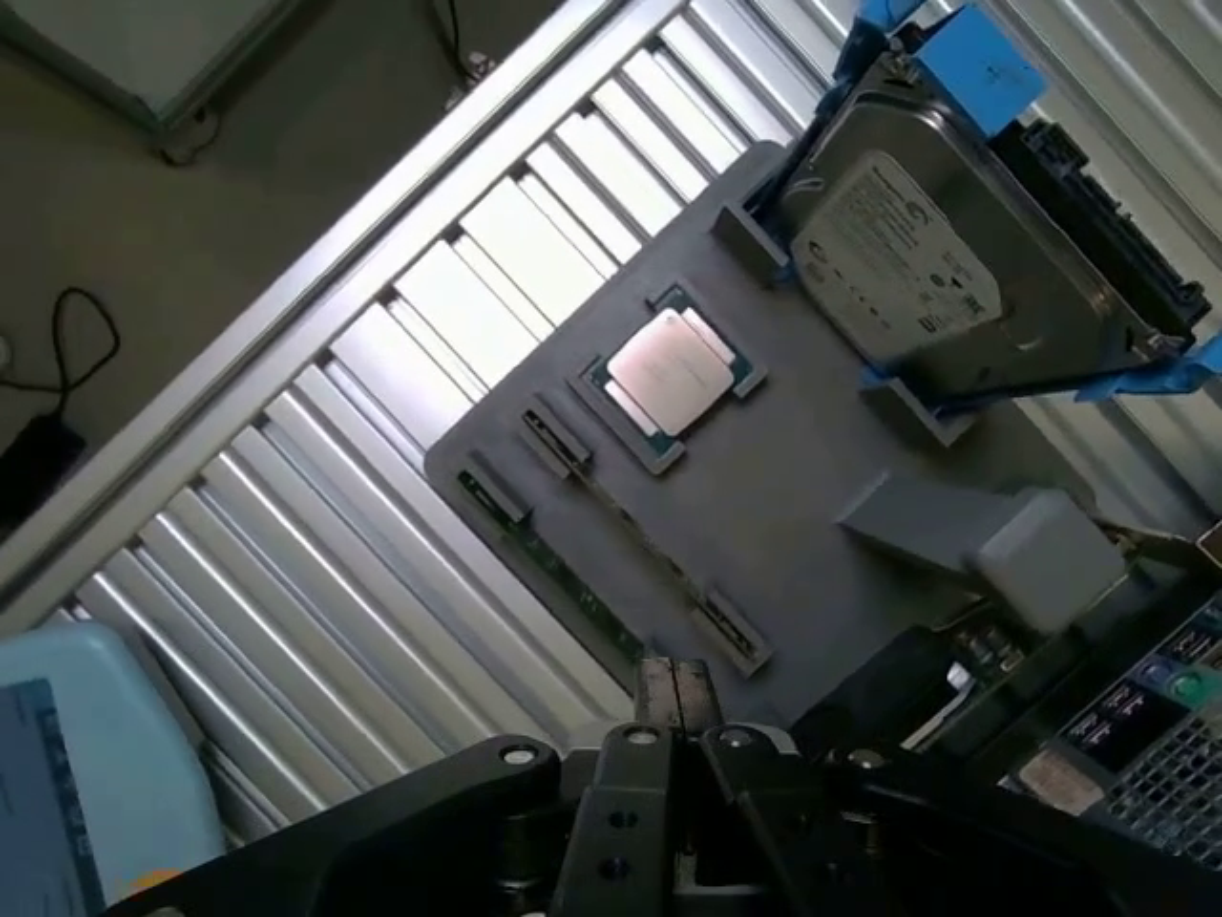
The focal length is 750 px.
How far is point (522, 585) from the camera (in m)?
0.34
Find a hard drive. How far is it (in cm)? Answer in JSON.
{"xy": [944, 237], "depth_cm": 20.5}
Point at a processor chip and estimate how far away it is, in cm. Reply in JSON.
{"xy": [673, 371], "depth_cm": 30.9}
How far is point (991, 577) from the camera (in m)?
0.19
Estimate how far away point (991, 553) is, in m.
0.19
